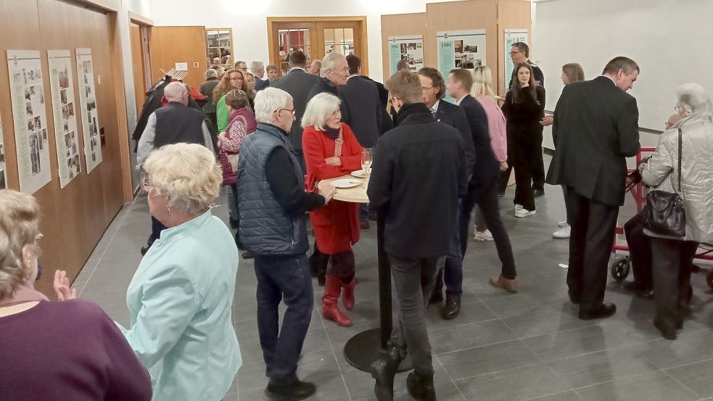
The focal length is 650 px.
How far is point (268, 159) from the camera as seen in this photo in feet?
9.59

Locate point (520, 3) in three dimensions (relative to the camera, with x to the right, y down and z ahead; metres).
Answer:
(1.98, -2.37, 7.85)

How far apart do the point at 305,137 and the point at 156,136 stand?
212cm

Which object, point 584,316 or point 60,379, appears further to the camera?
point 584,316

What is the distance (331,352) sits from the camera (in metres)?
3.68

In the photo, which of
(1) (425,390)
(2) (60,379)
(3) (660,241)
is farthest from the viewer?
(3) (660,241)

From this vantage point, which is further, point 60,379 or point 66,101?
point 66,101

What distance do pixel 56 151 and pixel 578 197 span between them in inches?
147

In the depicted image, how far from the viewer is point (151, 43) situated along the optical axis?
1095 cm

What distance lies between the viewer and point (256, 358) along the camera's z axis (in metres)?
3.64

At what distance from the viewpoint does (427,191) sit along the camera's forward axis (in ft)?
9.41

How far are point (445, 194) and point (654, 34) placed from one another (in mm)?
5236

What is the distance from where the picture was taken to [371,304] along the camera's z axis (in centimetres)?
436

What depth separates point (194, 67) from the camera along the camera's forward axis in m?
11.2

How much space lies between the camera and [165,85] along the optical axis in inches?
289

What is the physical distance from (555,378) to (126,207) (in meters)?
5.64

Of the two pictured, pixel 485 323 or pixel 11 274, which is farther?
pixel 485 323

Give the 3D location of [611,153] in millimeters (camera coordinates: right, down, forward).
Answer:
(1483, -274, 3773)

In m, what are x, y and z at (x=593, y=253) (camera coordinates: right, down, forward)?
(1.43, 0.32, 3.93)

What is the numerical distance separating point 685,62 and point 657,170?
3.45 m

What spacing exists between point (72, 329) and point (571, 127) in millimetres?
3258

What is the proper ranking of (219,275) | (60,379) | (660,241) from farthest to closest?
(660,241)
(219,275)
(60,379)

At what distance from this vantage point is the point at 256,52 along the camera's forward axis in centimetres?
1204
